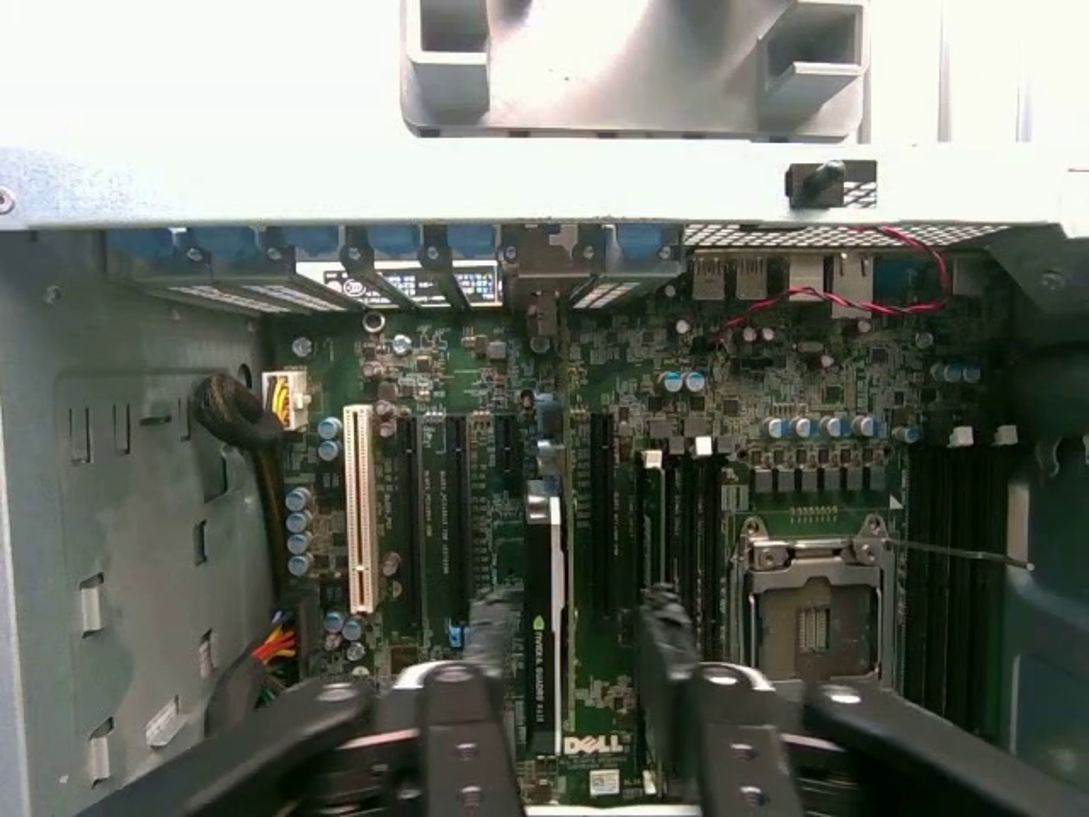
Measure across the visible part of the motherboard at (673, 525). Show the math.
True span ≈ 27.4 cm
Endpoints: (301, 584), (914, 488)
Span in the image = sqrt((914 - 301)^2 + (584 - 488)^2) = 620 px
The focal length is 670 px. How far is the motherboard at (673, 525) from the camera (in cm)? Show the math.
Distance = focal length * true span / span in the image = 670 * 27.4 / 620 = 29.6 cm
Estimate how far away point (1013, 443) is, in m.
0.284
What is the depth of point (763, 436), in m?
0.294
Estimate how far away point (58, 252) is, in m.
0.157
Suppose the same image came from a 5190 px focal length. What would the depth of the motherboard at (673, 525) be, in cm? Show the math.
Distance = focal length * true span / span in the image = 5190 * 27.4 / 620 = 229.4 cm
